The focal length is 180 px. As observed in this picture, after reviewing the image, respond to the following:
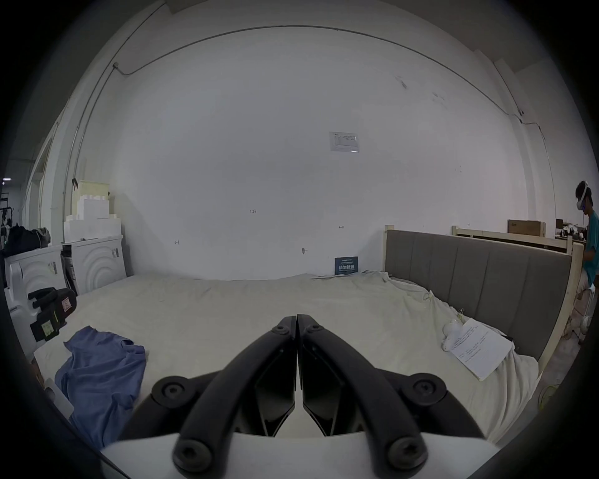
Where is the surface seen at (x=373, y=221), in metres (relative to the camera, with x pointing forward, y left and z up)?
(1.244, -0.547, 0.138)

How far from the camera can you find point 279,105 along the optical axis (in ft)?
3.651

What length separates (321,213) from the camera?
121.9 cm

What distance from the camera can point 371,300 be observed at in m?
0.734

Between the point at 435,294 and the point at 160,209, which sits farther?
the point at 160,209

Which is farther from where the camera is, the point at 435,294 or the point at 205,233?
the point at 205,233

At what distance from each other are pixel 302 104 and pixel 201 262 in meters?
1.447

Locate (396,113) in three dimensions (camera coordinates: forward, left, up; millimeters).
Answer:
(1157, -857, 1121)

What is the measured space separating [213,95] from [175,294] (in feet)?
5.114

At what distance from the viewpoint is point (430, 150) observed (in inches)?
47.49

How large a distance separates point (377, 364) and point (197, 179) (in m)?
1.473

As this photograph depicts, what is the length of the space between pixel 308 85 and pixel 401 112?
2.834ft

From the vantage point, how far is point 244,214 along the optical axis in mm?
1189

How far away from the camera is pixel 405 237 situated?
35.76 inches

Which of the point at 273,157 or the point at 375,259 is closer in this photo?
the point at 273,157

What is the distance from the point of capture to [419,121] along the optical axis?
46.04 inches

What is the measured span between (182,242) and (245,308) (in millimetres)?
856

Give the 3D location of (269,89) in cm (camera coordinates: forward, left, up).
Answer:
(108.8, 24.6, 122.6)

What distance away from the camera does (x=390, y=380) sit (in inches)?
1.96

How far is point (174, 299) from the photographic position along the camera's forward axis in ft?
2.440

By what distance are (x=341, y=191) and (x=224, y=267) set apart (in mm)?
1006

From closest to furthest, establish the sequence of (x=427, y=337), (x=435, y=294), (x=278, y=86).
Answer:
(x=427, y=337), (x=435, y=294), (x=278, y=86)

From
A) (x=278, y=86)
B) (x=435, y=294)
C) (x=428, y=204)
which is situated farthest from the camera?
(x=428, y=204)
